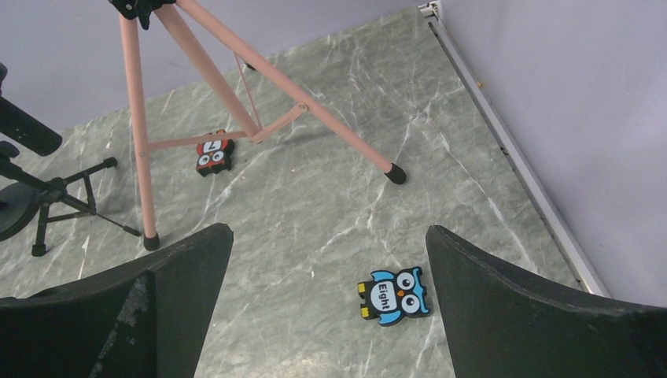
> Looking at this photo, what's the depth of the point at 446,157? I need it in centimeters. Round it. Say it as you would aloud.
forty-three centimetres
> Out of the point at 256,195 and the point at 97,330, which is closer in?
the point at 97,330
> I wonder if the point at 458,20 is further away from the camera than the point at 380,264.
yes
> Range to the point at 216,149? I need it in centimeters. Round it. Say it as you would aloud.
fifty-one centimetres
> Please compute the straight-line distance between the point at 256,195 and the point at 458,20. I need it in centimeters. Round it. Say it as you would aloud.
forty-one centimetres
